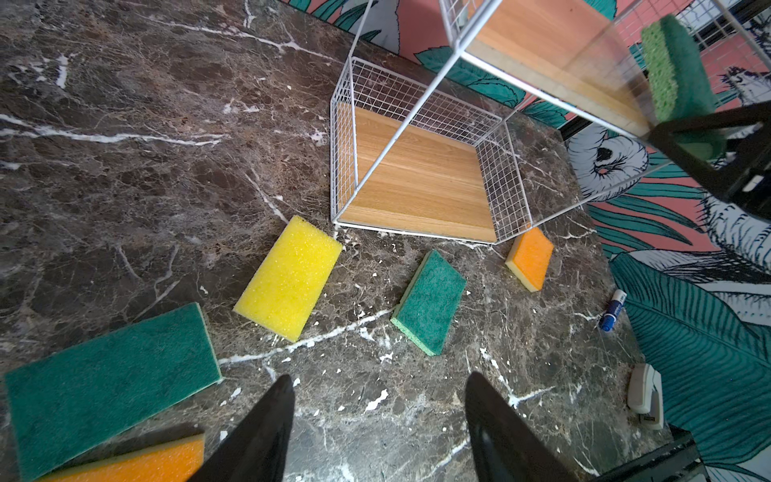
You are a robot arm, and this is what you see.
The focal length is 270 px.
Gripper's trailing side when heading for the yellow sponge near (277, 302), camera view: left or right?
right
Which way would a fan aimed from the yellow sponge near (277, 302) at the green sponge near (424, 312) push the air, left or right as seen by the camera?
right
